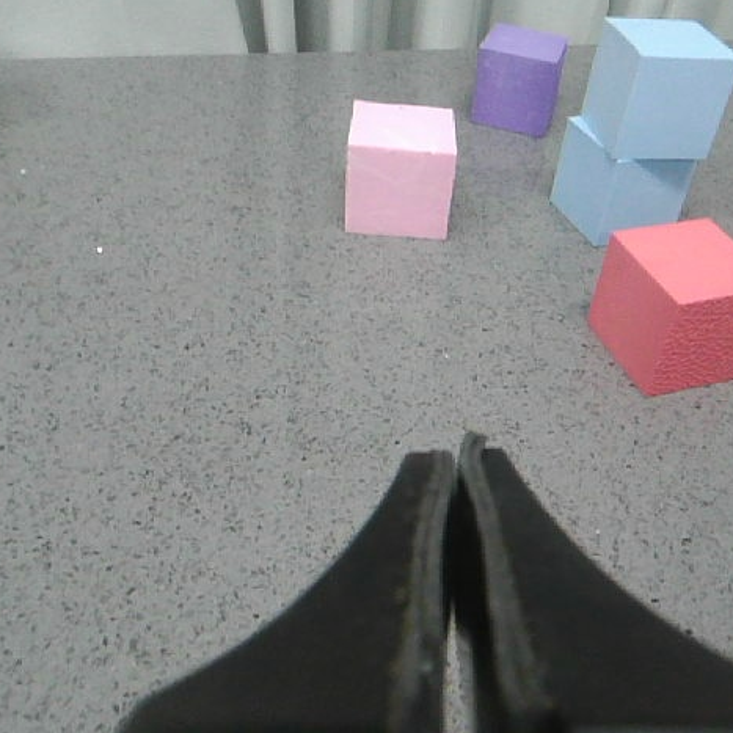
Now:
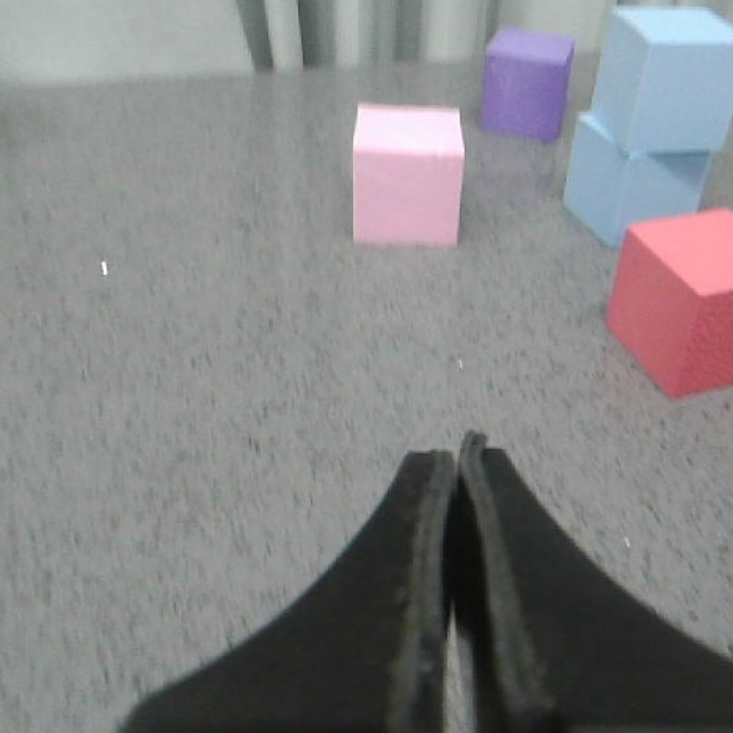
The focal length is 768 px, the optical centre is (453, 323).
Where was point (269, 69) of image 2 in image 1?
[263, 51]
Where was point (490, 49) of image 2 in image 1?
[484, 46]
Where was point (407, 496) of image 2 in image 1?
on the gripper
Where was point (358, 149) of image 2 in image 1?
[353, 144]
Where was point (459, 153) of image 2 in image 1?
[451, 151]
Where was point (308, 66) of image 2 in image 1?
[302, 50]
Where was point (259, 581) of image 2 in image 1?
[250, 559]
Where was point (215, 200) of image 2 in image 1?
[210, 184]
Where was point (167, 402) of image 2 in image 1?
[162, 384]
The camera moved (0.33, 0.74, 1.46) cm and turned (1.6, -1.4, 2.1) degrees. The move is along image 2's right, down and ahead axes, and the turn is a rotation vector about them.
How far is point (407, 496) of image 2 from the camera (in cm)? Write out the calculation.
Match in image 1: it moves with the camera, so can't triangulate
Estimated depth ≈ 10.2 cm
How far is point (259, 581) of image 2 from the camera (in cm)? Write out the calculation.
Match in image 1: (250, 559)
Lens distortion: small
Corrected for the turn = (250, 559) rotated by (-1.6, 1.4, -2.1) degrees = (277, 588)
Disparity in x = 277 - 259 = 18 px
Pixels from centre = 277 - 453 = -176 px
Depth = (focal length * move right - pixels from centre * move ahead) / disparity = (768 * 0.33 - (-176) * 1.46) / 18 = (253.44 - (-256.96)) / 18 = 510.4 / 18 = 28.4 cm
